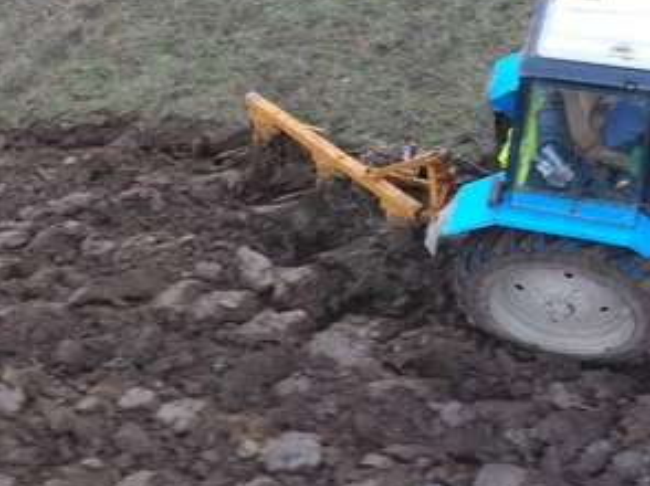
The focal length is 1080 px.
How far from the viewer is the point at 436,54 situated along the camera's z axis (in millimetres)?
8600

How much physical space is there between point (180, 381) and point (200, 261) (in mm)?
970

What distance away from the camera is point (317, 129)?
24.9 ft

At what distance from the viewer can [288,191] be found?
7.08 metres

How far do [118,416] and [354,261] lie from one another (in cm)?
165

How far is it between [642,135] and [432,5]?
467 cm

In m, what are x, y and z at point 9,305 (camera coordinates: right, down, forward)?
(-1.73, 0.34, 6.13)

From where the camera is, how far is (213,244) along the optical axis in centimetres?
663

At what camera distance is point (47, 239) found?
6.65m

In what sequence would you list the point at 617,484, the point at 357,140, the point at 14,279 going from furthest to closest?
the point at 357,140
the point at 14,279
the point at 617,484

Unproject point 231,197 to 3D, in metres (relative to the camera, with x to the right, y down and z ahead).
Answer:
(-0.61, -0.30, 7.10)

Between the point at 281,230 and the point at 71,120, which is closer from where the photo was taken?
the point at 281,230

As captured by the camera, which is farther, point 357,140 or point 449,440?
point 357,140

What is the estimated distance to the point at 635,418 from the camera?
17.5ft

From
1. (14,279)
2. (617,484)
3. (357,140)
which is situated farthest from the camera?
(357,140)

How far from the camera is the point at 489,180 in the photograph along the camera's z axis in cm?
548

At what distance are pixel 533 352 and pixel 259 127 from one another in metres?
2.49

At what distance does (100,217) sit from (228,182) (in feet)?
2.77

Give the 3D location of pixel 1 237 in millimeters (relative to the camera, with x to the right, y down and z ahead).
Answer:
(-1956, -42, 6700)

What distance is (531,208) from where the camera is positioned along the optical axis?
5.18m

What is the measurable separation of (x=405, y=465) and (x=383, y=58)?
4.21m

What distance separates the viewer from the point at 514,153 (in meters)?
5.13

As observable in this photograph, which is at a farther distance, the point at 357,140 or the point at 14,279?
the point at 357,140
